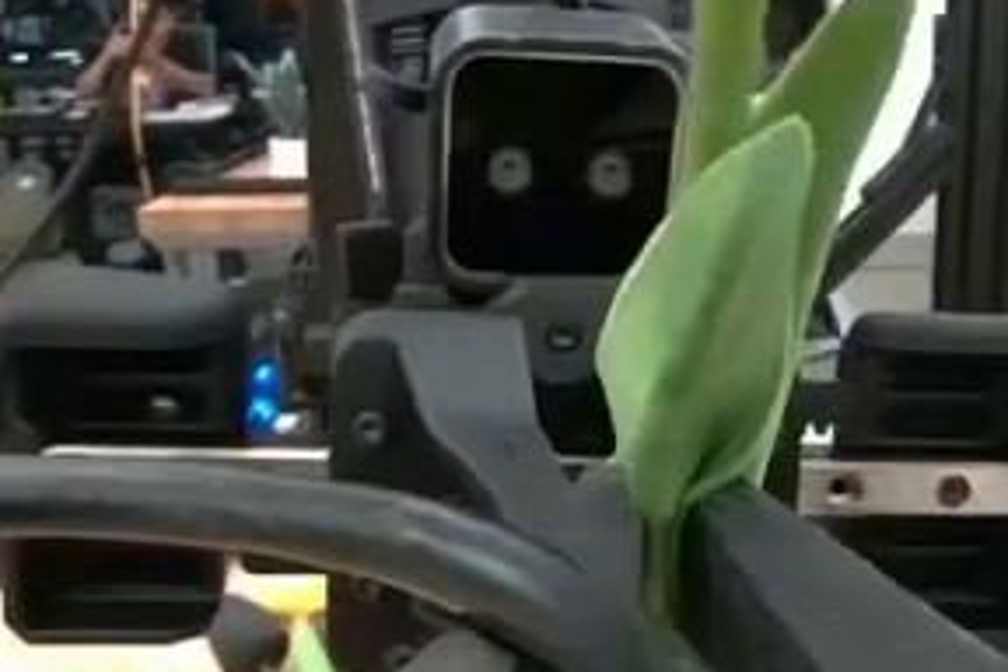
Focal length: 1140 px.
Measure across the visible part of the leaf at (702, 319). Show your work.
Real span ≈ 1.7 cm
Opposite edges: (609, 313), (797, 327)
Span in the image = √((797 − 609)² + (327 − 313)²) = 189 px
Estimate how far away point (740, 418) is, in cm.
9.6
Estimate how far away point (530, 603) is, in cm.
7.4
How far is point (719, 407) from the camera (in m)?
0.095
